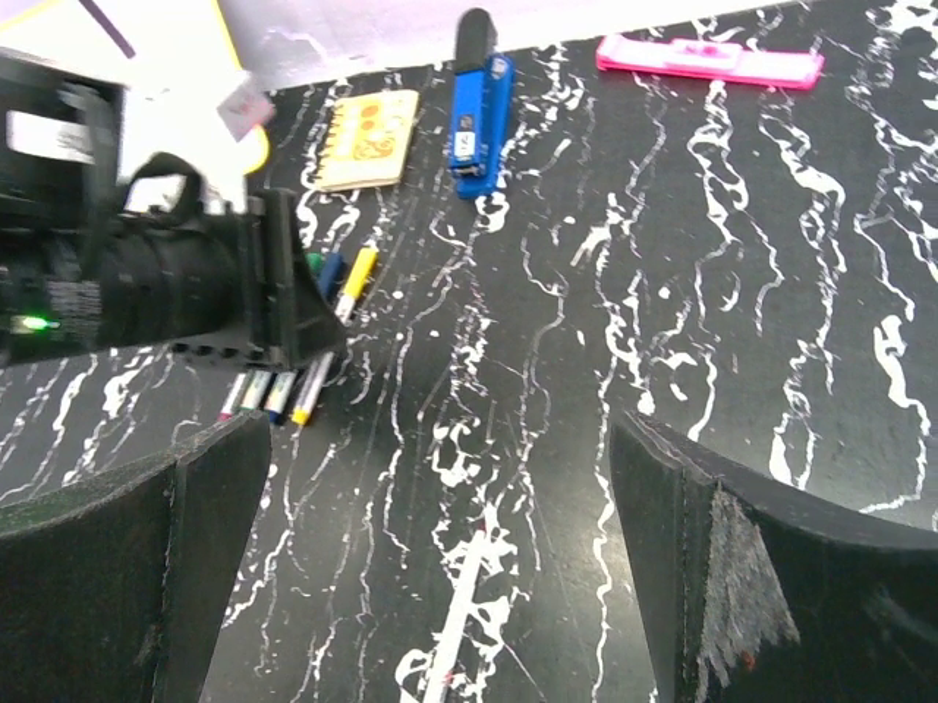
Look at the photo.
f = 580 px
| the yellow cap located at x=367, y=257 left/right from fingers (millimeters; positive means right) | -67 |
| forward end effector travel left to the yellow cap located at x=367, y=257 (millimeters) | 261 |
